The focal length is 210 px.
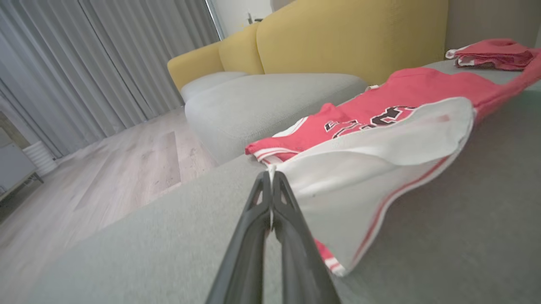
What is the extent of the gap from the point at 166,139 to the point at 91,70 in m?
1.94

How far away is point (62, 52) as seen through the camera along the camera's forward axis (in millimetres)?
2542

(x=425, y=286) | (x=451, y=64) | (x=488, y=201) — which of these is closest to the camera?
(x=425, y=286)

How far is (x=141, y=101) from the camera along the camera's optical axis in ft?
10.26

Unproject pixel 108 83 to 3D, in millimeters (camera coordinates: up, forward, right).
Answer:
(1101, 2871, -2334)

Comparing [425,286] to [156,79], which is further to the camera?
[156,79]

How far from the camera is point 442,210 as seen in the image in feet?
0.59

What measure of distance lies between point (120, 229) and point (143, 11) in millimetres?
3592

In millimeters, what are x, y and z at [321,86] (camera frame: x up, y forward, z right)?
(253, 705, 173)

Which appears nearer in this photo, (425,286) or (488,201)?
(425,286)

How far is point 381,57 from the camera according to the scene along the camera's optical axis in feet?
2.29

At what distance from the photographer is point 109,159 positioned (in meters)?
2.01

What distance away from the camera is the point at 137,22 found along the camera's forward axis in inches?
108.61

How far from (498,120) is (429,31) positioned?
0.63m

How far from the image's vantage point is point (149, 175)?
139.2cm

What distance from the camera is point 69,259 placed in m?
0.30

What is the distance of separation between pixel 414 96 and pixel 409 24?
44.9 centimetres
